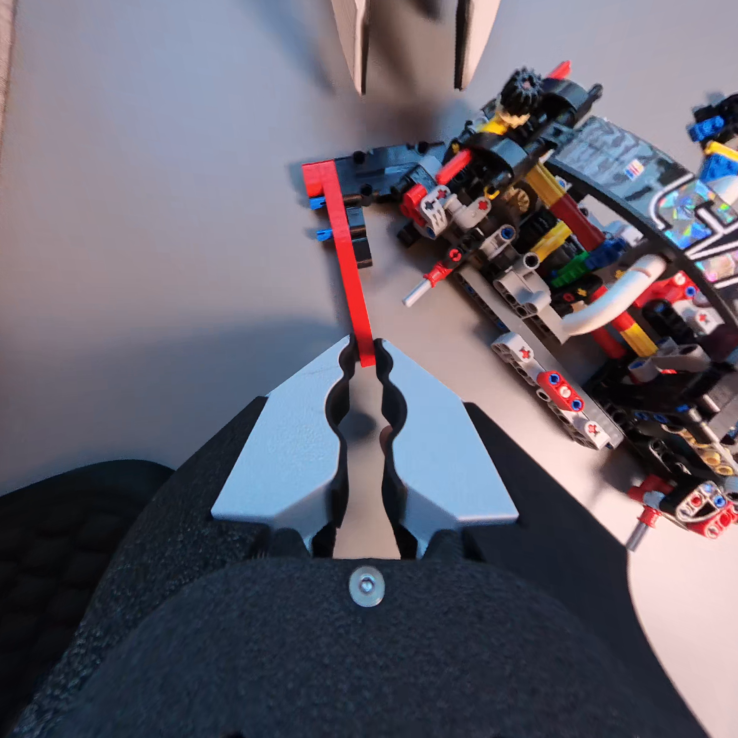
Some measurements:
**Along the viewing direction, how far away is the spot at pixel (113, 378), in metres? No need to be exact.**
0.15

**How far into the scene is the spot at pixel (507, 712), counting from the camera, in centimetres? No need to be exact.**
4

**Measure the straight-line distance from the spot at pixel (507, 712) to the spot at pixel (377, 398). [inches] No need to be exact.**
5

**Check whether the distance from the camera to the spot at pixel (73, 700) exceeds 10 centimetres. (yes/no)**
no

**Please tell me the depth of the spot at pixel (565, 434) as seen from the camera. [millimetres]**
165

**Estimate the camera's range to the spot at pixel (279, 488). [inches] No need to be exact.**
3

